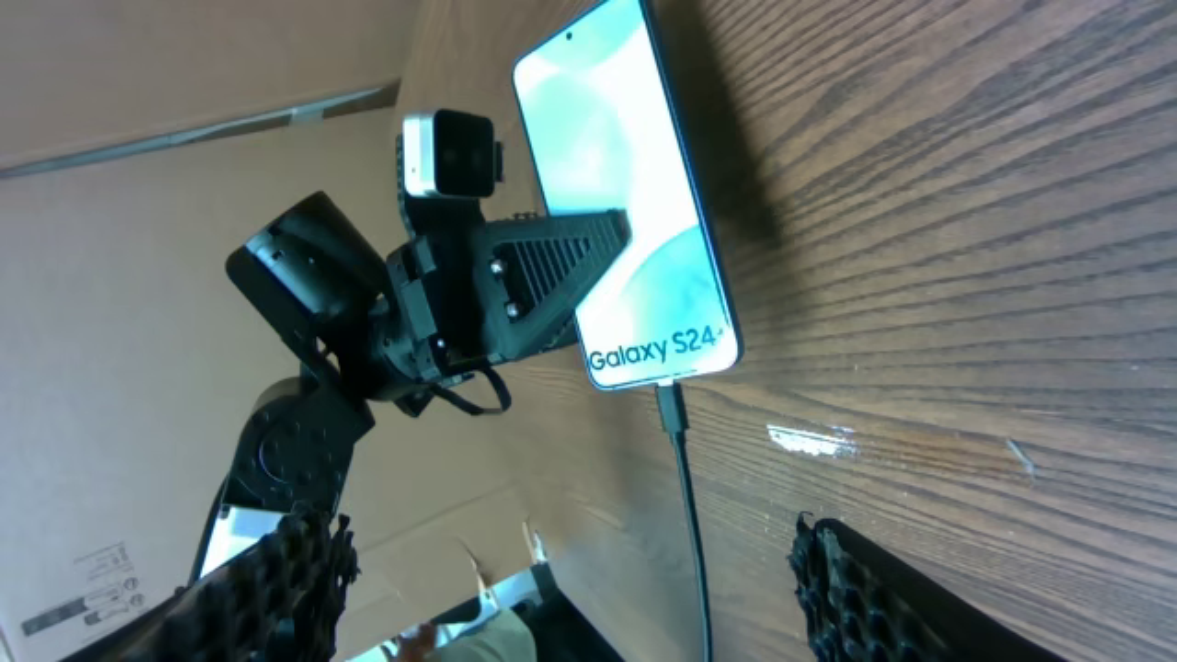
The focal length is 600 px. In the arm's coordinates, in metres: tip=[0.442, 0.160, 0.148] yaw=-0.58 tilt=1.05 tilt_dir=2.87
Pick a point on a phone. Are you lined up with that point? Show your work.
Phone: at (620, 205)
Spot straight below the gripper: (1095, 267)
Offset right in the picture ≈ -0.145 m
Offset up in the picture ≈ -0.035 m, after correcting for the viewing angle (in raw pixels, the point is above the landing spot)
Picture right, in the arm's axes = (cos(yaw), sin(yaw)) = (cos(-0.58), sin(-0.58)) = (0.836, -0.548)
Picture up, in the arm's axes = (-sin(yaw), cos(yaw)) = (0.548, 0.836)
Move = offset right * picture right + offset up * picture up = -0.145 * (0.836, -0.548) + (-0.035) * (0.548, 0.836) = (-0.140, 0.050) m
Goal = tip + move = (0.442, 0.160) + (-0.140, 0.050) = (0.302, 0.210) m
Distance to move = sqrt((-0.140)^2 + 0.050^2) = 0.149 m
Lined up (within 0.02 m)? 0.149 >= 0.02, so no
